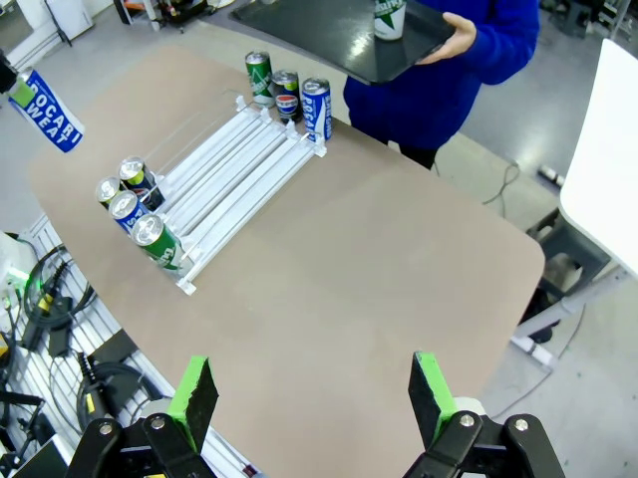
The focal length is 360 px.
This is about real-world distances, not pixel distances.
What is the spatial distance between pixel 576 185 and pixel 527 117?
1673 millimetres

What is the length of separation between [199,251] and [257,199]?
0.143 meters

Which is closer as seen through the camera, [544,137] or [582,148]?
[582,148]

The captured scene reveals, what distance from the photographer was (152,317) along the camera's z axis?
57.7 cm

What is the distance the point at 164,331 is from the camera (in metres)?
0.566

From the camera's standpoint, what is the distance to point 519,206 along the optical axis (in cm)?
169.8

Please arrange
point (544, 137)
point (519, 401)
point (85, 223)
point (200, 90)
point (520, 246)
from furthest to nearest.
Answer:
1. point (544, 137)
2. point (519, 401)
3. point (200, 90)
4. point (85, 223)
5. point (520, 246)

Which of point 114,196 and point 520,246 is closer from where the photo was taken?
point 114,196

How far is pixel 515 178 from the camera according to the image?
1.775 m

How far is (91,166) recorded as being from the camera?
74.3 cm

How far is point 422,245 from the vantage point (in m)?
0.610

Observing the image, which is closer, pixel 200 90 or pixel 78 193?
pixel 78 193

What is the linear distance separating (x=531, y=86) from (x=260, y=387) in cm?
266.5

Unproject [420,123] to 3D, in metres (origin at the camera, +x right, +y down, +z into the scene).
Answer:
(0.243, -0.299, 0.819)

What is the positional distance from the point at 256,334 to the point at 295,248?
6.29 inches

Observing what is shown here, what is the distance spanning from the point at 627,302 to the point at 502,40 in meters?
1.727

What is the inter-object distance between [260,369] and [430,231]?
1.212 feet

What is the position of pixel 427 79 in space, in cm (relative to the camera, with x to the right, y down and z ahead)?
(23.0, -36.1, 69.5)

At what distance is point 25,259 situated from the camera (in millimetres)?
756

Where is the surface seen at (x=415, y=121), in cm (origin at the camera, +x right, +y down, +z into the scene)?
(22.9, -30.2, 81.5)

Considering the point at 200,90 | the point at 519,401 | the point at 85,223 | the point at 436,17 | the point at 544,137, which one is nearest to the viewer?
the point at 436,17

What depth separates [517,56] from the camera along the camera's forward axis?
54.3 cm

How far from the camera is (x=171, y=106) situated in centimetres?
80.6
